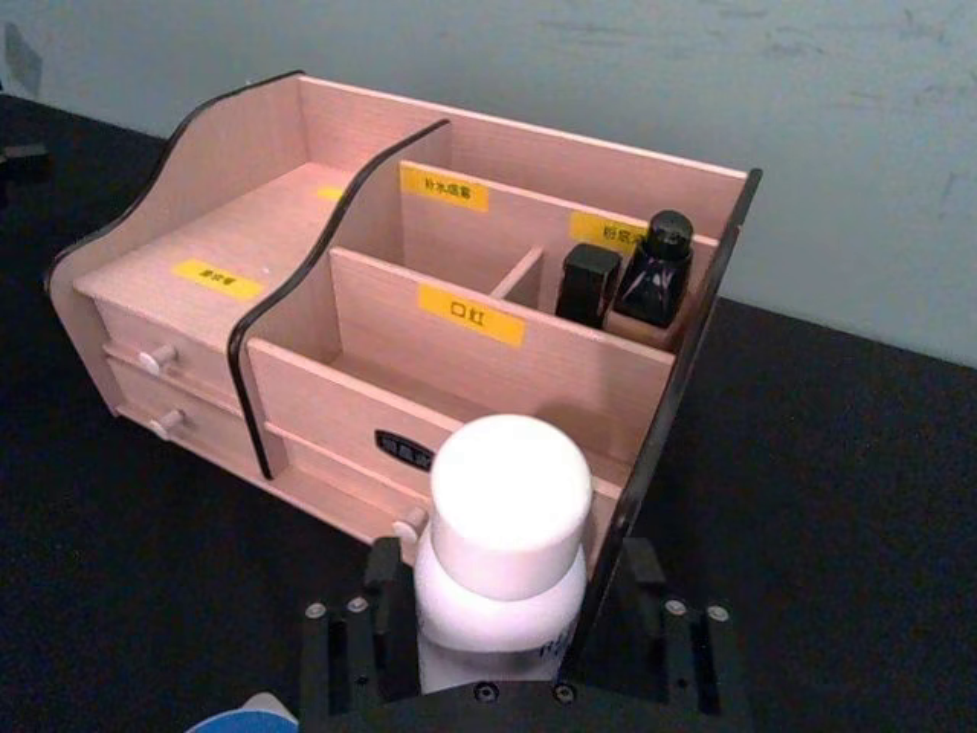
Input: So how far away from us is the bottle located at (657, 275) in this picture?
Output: 22.9 centimetres
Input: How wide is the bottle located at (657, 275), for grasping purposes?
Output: 2.2 centimetres
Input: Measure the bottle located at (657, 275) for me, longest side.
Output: 4.3 centimetres
